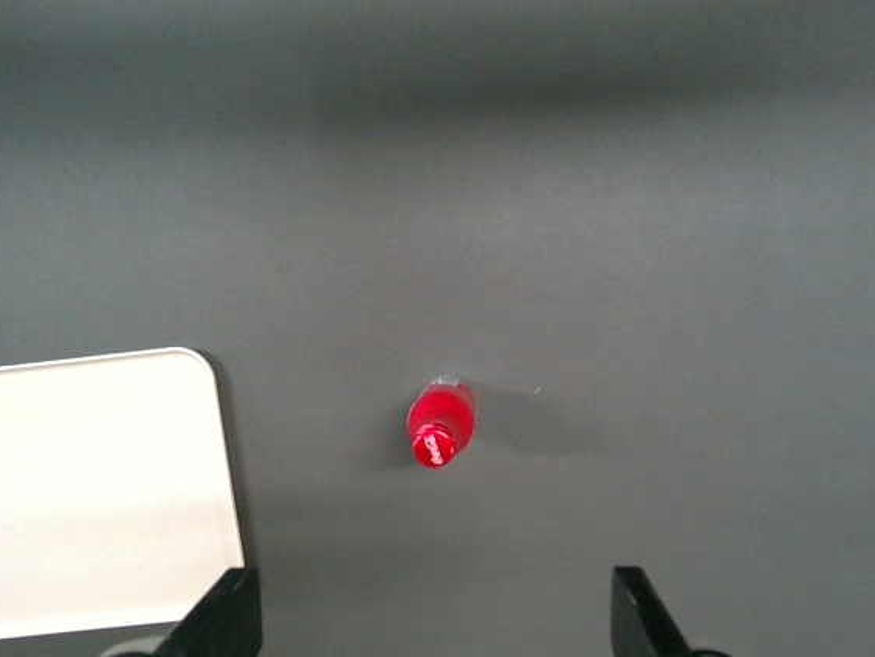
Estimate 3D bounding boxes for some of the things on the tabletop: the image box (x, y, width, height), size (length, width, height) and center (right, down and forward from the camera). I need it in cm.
red bottle: [407, 377, 68, 91]; [4.8, 4.5, 18.7]; [0.6, 6.4, 47.4] cm

